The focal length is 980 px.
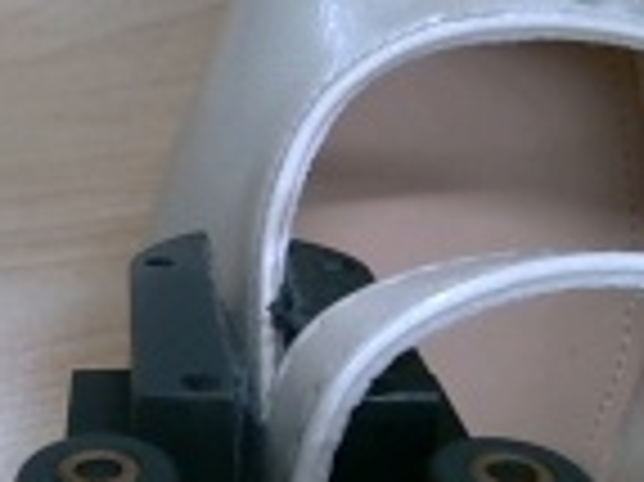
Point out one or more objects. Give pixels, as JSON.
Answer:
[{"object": "cream shoe", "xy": [542, 218]}]

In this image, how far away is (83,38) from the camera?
0.226 meters

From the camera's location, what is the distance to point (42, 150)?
21.0 centimetres

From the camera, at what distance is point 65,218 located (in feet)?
0.673

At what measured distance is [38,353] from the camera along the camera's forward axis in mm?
191

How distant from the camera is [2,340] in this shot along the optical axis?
189 mm

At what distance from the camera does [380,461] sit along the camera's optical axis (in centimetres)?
8.5

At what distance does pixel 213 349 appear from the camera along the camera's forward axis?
0.086 metres

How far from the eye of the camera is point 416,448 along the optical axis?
0.085 m

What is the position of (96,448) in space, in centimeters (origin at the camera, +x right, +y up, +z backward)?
(-1.8, -1.6, -7.4)

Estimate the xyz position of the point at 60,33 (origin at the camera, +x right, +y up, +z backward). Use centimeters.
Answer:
(-6.1, 4.8, -22.4)
